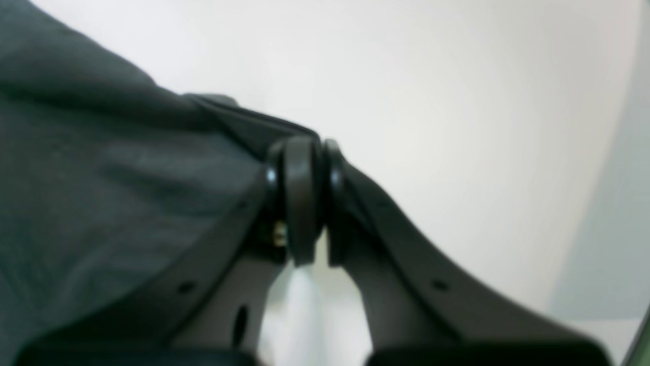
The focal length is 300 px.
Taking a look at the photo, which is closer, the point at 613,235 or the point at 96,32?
the point at 96,32

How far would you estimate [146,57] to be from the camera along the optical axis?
14.0 cm

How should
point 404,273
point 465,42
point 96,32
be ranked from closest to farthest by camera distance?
point 404,273
point 96,32
point 465,42

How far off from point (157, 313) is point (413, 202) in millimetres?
151

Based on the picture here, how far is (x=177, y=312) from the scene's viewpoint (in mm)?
51

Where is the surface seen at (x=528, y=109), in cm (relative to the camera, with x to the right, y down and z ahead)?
(13.1, -4.7, 19.8)

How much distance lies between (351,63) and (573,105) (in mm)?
158

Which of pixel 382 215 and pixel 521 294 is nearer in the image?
pixel 382 215

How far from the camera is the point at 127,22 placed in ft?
0.46

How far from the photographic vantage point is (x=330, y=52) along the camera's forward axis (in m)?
0.17

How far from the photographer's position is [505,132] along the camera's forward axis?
0.19 metres

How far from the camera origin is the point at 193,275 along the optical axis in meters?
0.06

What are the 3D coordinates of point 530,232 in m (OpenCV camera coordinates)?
(0.133, 0.032, 0.199)

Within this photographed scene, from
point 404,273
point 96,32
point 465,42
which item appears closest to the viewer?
point 404,273

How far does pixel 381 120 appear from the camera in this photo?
0.17m

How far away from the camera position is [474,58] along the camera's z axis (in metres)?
0.19

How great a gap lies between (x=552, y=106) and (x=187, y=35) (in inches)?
8.90

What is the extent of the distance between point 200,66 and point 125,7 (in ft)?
0.14

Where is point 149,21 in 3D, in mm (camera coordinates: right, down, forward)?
(-84, -77, 142)

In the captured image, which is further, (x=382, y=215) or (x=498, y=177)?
(x=498, y=177)

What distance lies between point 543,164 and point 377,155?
11.7cm

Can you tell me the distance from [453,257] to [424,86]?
10.3 centimetres

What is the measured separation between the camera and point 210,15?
149 millimetres
